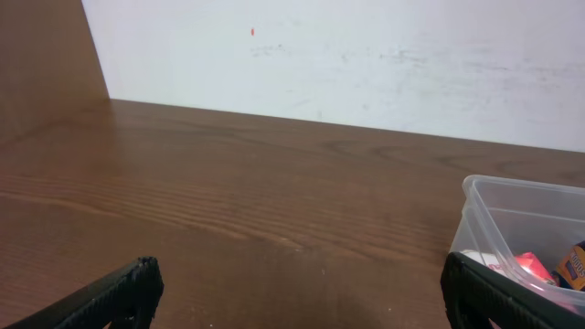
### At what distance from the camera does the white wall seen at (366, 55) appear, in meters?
0.529 meters

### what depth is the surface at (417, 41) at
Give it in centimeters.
50.0 centimeters

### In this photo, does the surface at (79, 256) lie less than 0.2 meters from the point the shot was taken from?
No

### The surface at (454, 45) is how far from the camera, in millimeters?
492 millimeters

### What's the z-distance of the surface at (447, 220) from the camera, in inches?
14.8 inches

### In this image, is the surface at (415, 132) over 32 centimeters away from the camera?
Yes

